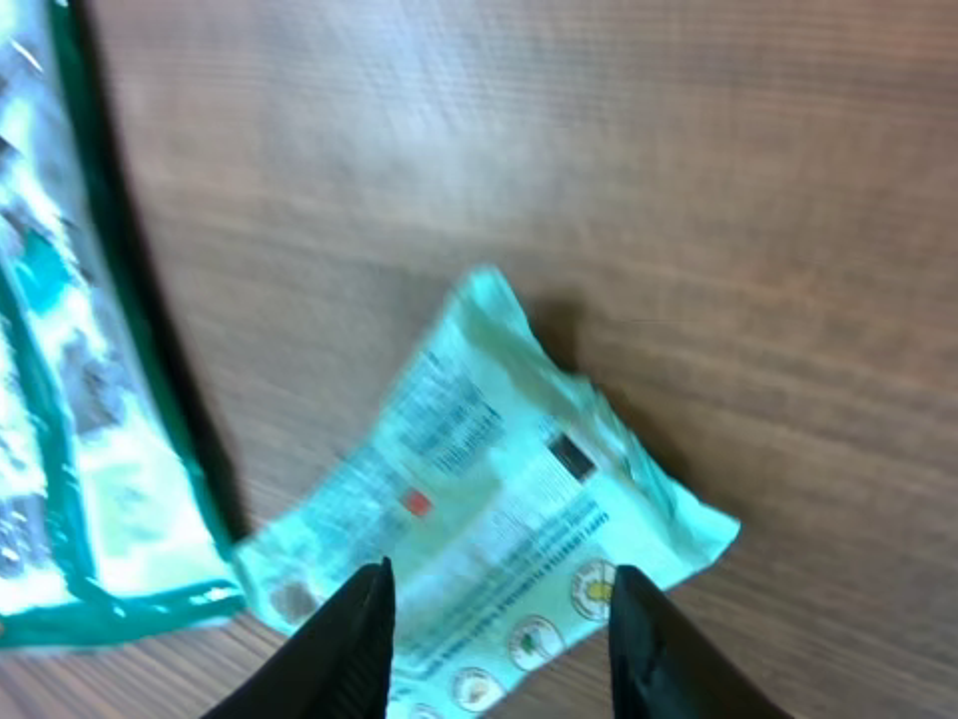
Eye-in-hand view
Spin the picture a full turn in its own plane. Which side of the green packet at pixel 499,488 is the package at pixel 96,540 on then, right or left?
left
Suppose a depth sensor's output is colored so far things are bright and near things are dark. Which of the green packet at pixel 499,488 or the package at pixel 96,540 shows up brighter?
the package
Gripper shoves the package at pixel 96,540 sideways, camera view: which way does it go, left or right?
left
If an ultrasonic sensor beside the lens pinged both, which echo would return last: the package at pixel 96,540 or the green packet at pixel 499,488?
the package
